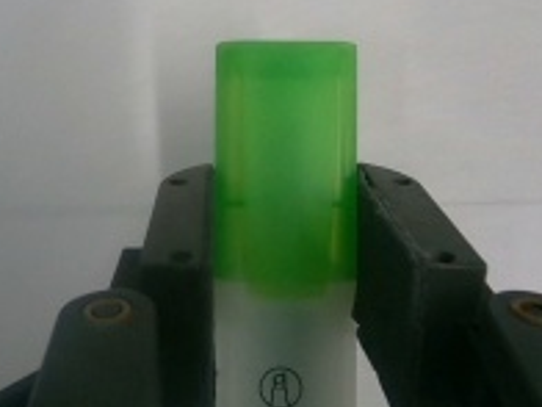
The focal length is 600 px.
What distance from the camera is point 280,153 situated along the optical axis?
0.095 metres

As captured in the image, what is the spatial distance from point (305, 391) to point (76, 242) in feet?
0.227

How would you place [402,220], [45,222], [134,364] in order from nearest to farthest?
[134,364]
[402,220]
[45,222]

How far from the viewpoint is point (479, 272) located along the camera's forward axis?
0.253 feet

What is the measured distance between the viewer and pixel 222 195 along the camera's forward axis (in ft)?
0.317

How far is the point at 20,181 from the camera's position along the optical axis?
0.450ft

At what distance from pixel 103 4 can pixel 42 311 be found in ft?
0.246

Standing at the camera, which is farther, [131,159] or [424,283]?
[131,159]

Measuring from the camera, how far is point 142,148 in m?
0.142

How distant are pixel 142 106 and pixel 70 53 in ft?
0.071

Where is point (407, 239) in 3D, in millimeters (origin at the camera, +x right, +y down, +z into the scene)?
(18, 5, 81)

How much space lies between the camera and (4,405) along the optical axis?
0.062m

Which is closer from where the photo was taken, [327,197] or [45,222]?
[327,197]

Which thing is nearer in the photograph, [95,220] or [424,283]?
[424,283]

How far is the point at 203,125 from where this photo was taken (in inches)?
5.67

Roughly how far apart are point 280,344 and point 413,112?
7.8cm

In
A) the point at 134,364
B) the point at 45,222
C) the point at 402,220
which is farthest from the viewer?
the point at 45,222

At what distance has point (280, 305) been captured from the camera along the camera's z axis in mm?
95

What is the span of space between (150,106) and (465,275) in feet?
0.296

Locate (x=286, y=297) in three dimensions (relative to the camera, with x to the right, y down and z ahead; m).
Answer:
(0.002, 0.015, 0.095)

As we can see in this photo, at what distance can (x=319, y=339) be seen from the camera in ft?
0.315

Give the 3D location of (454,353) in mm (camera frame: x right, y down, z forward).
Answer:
(23, 19, 79)

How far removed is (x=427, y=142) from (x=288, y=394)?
0.256ft
